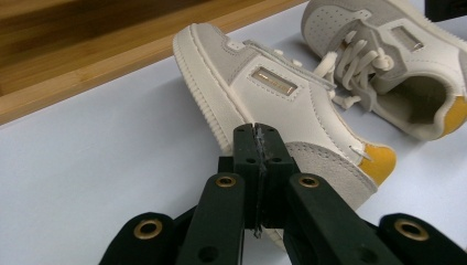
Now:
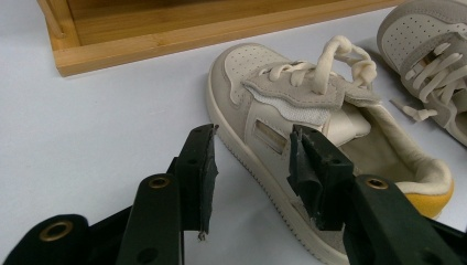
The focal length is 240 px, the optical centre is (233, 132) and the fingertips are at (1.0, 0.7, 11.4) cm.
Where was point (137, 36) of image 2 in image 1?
[59, 76]
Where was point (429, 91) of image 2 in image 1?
[349, 78]
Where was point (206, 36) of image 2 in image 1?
[132, 61]
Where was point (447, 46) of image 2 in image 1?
[354, 34]
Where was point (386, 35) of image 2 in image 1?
[306, 29]
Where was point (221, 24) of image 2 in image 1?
[147, 46]
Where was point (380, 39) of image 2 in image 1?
[303, 32]
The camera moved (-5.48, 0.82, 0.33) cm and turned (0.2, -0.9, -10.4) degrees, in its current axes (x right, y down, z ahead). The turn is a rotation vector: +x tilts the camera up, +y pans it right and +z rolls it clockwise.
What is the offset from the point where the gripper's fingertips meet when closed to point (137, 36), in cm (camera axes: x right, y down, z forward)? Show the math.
Match in image 1: (59, 76)
Lens distortion: small
Without the rotation = (59, 76) rotated by (-0.2, 0.9, 10.4) degrees = (78, 48)
Shift in x = 78 - 137 = -59 px
Pixels from centre = 78 - 233 = -155 px
Depth = (focal length * move right - pixels from centre * move ahead) / shift = (240 * (-5.48) - (-155) * 0.33) / (-59) = (-1315.2 - (-51.15)) / (-59) = -1264.05 / (-59) = 21.4 cm
Right of the camera = (x - centre x) * depth / focal length = (137 - 233) * 21.4 / 240 = -8.6 cm
Down from the camera = (y - centre y) * depth / focal length = (36 - 132) * 21.4 / 240 = -8.6 cm
Offset = (right, down, depth) - fingertips = (-8.6, -8.6, 21.4) - (1.0, 0.7, 11.4) = (-9.6, -9.3, 10.0) cm
Between the fingers? no
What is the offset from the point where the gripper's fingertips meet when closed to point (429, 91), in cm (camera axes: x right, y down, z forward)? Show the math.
Match in image 1: (349, 78)
Lens distortion: small
Without the rotation = (349, 78) rotated by (-0.2, 0.9, 10.4) degrees = (361, 101)
Shift in x = 361 - 429 = -68 px
Pixels from centre = 361 - 233 = 128 px
Depth = (focal length * move right - pixels from centre * move ahead) / shift = (240 * (-5.48) - 128 * 0.33) / (-68) = (-1315.2 - 42.24) / (-68) = -1357.44 / (-68) = 20.0 cm
Right of the camera: about 16.5 cm
Down from the camera: about -3.5 cm
Offset = (right, down, depth) - fingertips = (16.5, -3.5, 20.0) - (1.0, 0.7, 11.4) = (15.5, -4.2, 8.6) cm
Between the fingers? no
